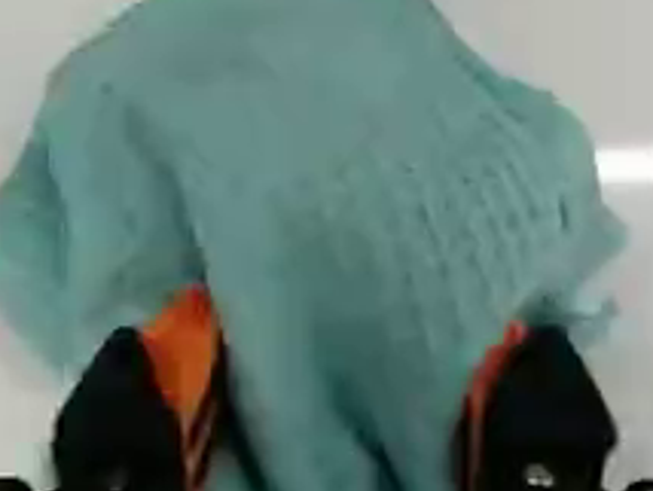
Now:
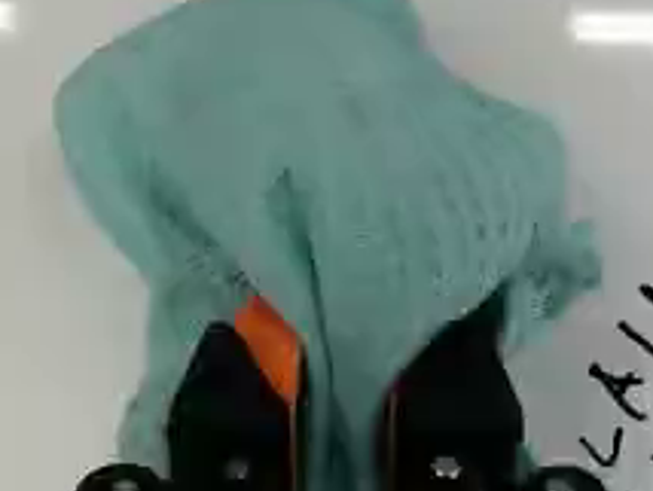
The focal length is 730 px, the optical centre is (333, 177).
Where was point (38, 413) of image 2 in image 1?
out of view
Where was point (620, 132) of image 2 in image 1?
out of view
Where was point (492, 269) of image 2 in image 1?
moved
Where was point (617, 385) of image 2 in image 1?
out of view
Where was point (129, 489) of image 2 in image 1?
on the gripper
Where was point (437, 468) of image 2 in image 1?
on the gripper
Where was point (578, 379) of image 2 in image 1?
out of view
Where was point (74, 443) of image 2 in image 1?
out of view
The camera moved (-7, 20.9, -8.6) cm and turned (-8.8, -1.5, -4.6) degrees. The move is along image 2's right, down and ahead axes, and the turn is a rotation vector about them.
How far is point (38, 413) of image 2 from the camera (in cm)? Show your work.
In image 1: out of view, so can't triangulate
Depth by eye ≈ 24.6 cm
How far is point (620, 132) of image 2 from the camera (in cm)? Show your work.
In image 1: out of view, so can't triangulate
Depth by eye ≈ 26.4 cm
